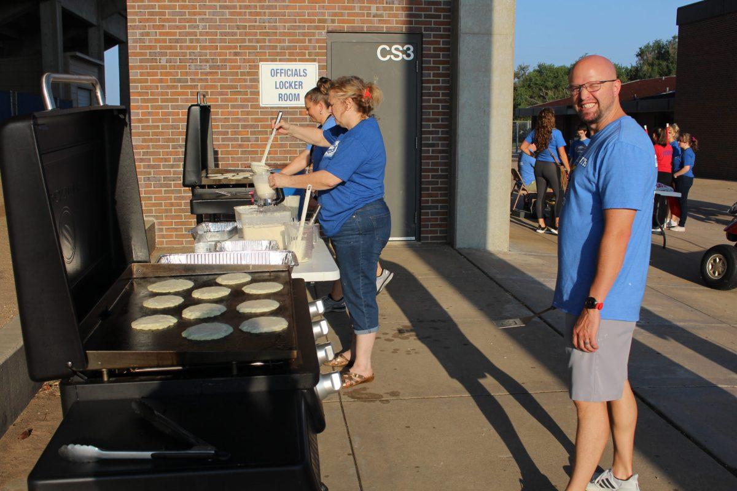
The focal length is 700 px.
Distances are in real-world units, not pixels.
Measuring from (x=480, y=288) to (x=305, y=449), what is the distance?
552cm

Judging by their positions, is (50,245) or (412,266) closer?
(50,245)

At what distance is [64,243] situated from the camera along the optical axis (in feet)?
7.52

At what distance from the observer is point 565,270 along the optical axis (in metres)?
2.90

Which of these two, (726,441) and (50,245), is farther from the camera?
(726,441)

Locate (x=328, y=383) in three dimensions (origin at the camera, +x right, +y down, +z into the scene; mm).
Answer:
(-136, 474, 2422)

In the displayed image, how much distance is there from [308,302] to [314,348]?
1.69 feet

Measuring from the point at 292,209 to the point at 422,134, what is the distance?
424 centimetres

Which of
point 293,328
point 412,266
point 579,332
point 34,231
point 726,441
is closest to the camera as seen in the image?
point 34,231

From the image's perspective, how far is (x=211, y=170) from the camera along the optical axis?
7.23 metres

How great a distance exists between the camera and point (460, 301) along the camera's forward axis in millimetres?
6629

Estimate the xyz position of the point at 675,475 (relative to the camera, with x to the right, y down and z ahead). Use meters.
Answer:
(1.51, 1.14, 3.47)

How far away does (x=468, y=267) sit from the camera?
7980mm

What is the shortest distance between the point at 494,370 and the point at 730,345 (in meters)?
2.14

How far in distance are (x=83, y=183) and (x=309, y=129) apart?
284 centimetres

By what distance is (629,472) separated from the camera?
3.18 m

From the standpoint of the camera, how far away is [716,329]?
607 centimetres

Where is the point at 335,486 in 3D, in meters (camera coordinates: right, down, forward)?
(-0.16, 1.15, 3.36)

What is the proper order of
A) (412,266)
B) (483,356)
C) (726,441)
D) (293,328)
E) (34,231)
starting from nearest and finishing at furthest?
1. (34,231)
2. (293,328)
3. (726,441)
4. (483,356)
5. (412,266)

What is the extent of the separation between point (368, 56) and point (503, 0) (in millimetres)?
1750

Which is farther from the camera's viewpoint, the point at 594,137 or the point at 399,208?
the point at 399,208

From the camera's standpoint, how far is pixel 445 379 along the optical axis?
4.72 meters

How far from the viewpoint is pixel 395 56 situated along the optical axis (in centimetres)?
880
